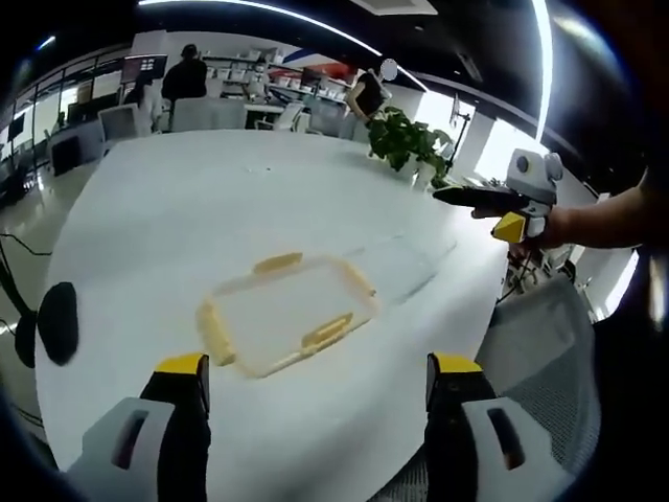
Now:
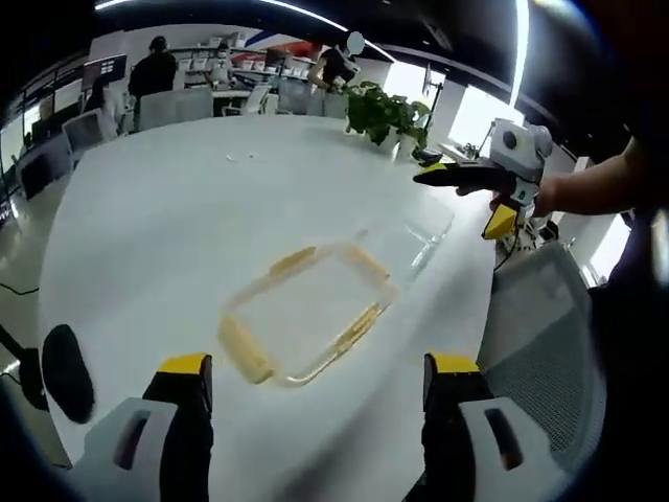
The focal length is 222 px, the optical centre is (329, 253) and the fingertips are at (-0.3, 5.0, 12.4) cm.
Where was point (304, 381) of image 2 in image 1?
[264, 374]
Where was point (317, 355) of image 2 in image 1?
[282, 353]
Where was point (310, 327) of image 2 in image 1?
[282, 327]
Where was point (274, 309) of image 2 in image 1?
[251, 304]
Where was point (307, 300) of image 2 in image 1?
[285, 302]
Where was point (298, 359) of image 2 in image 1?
[263, 353]
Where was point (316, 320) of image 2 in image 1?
[289, 321]
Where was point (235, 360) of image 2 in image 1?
[205, 341]
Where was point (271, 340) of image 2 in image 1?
[242, 330]
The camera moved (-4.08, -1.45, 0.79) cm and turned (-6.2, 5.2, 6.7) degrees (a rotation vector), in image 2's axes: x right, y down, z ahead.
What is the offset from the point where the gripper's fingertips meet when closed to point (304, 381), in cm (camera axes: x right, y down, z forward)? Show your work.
In image 1: (264, 374)
Lens distortion: too large to triangulate
Depth ≈ 16.4 cm
Right of the camera ≈ -2.0 cm
Down from the camera ≈ 10.7 cm
From the fingertips = (right, down, depth) - fingertips = (-2.0, 10.7, 16.4) - (-0.3, 5.0, 12.4) = (-1.7, 5.7, 4.0) cm
Would closing now pinch that exact spot? no
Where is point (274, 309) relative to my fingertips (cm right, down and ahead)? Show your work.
In image 1: (251, 304)
Lens distortion: small
Corrected for the turn = (251, 304) rotated by (6.2, -5.2, -6.7) degrees = (235, 291)
Parallax in x = 235 - 274 = -39 px
Pixels from centre = 235 - 329 = -94 px
Depth = (focal length × move right - pixels from centre × move ahead) / parallax = (222 × (-4.08) - (-94) × 0.79) / (-39) = (-905.76 - (-74.26)) / (-39) = -831.5 / (-39) = 21.3 cm
Right of the camera ≈ -5.5 cm
Down from the camera ≈ 5.5 cm
From the fingertips = (right, down, depth) - fingertips = (-5.5, 5.5, 21.3) - (-0.3, 5.0, 12.4) = (-5.2, 0.5, 8.9) cm
Would closing now pinch that exact spot? no
